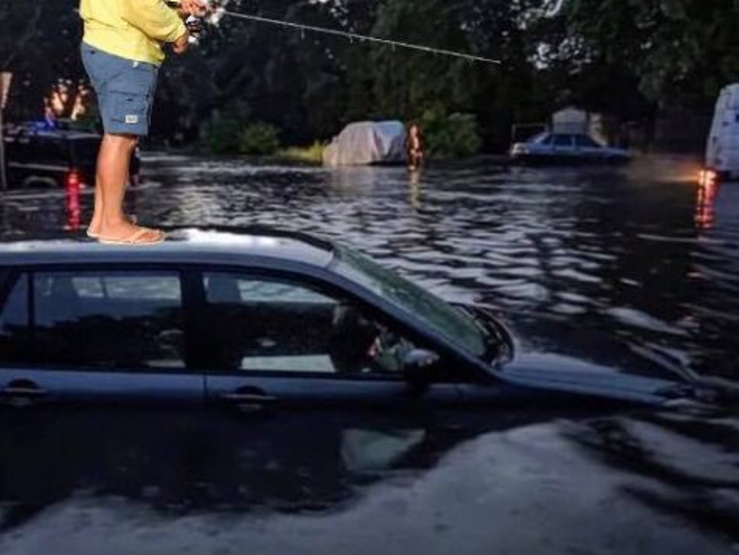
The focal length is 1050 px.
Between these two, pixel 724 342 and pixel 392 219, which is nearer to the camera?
pixel 724 342

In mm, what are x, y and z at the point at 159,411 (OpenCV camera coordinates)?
(-967, 614, 4751)

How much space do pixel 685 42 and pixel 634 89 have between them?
14897mm

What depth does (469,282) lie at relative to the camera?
34.7 feet

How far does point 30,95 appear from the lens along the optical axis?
176 ft

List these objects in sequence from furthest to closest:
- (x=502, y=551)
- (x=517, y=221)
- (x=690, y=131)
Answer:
(x=690, y=131) → (x=517, y=221) → (x=502, y=551)

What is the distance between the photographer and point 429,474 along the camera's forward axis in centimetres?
450

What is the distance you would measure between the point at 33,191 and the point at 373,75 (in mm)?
38976

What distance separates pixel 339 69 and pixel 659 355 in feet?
210

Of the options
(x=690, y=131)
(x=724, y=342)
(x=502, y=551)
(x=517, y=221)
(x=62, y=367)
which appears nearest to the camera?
(x=502, y=551)

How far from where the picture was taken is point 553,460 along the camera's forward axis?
4.72 m

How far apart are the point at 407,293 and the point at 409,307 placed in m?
0.28

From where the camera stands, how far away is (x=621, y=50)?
43.1 m

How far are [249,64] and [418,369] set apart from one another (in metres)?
71.2

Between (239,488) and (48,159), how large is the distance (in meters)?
22.6

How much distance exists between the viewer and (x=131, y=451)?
15.2 ft

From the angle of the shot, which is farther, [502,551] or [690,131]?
[690,131]

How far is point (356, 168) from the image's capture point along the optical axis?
4262 centimetres

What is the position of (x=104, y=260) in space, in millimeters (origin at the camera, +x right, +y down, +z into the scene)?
(-1212, -79, 4726)

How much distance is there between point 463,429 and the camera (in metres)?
4.84

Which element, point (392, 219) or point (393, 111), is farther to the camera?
point (393, 111)

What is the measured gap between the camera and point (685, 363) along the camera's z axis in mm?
6968

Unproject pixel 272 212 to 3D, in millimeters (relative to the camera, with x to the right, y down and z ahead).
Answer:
(-1800, -1209, 19344)
